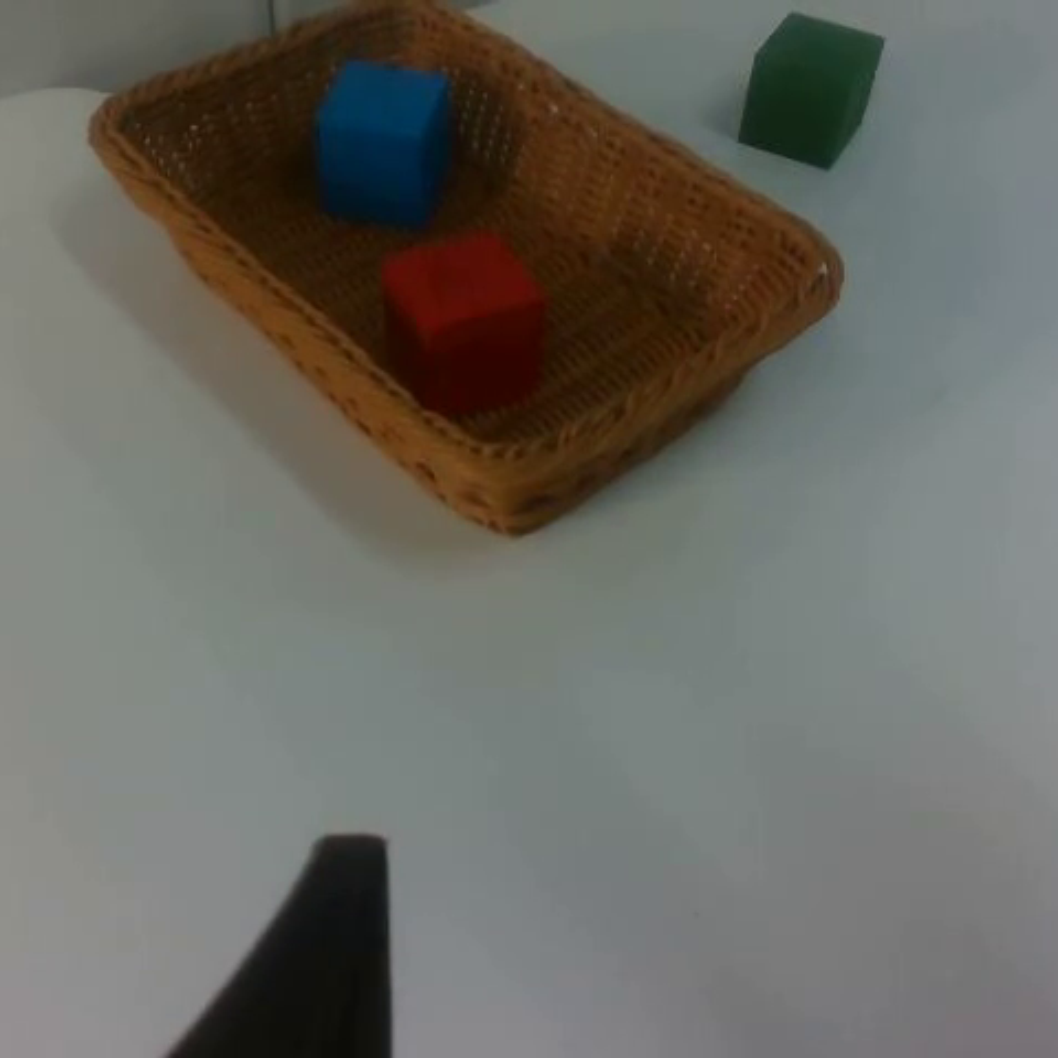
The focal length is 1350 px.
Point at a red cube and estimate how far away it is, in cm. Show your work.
Pixel: (463, 298)
Edge pixels: (448, 241), (486, 409)
Size in pixels = sqrt((486 - 448)^2 + (409 - 241)^2) = 172 px
Real size: about 6.8 cm
Distance = focal length * real size / size in pixels = 1350 * 6.8 / 172 = 53.4 cm
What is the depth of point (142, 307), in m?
0.606
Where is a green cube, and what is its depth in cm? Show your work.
Pixel: (816, 67)
Edge pixels: (753, 74), (865, 106)
Size in pixels = sqrt((865 - 753)^2 + (106 - 74)^2) = 116 px
Real size: about 5.9 cm
Distance = focal length * real size / size in pixels = 1350 * 5.9 / 116 = 68.7 cm
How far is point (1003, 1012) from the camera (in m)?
0.402
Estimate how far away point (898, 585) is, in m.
0.507
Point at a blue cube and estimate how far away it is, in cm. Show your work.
Pixel: (384, 115)
Edge pixels: (371, 220), (393, 68)
Size in pixels = sqrt((393 - 371)^2 + (220 - 68)^2) = 154 px
Real size: about 6.7 cm
Distance = focal length * real size / size in pixels = 1350 * 6.7 / 154 = 58.7 cm
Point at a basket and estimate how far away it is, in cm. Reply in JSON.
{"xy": [677, 276], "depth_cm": 58.0}
